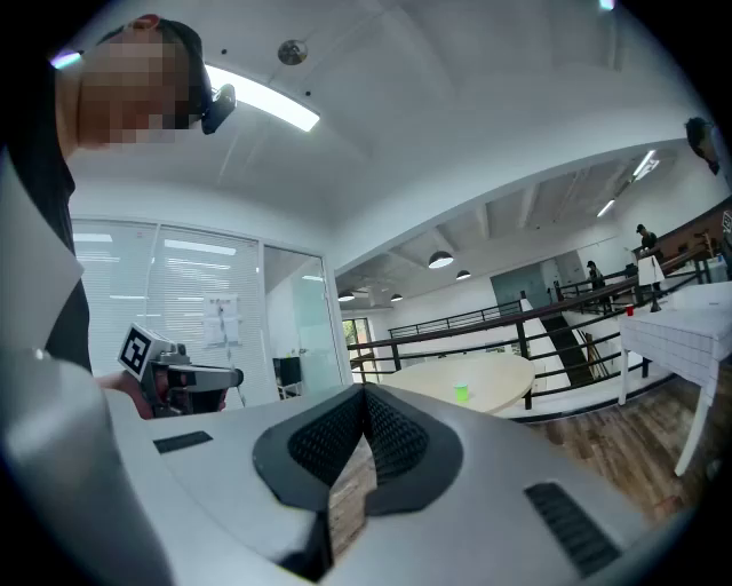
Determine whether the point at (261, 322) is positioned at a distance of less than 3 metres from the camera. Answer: yes
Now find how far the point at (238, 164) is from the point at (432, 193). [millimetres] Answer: The distance is about 2594 millimetres.
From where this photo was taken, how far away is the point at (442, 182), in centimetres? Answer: Maybe 161.3 centimetres.
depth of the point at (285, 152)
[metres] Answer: That's 1.824 metres.
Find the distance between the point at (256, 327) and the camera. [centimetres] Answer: It's roughly 154.6 centimetres from the lens.
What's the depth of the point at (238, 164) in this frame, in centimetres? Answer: 171.0 centimetres or so.
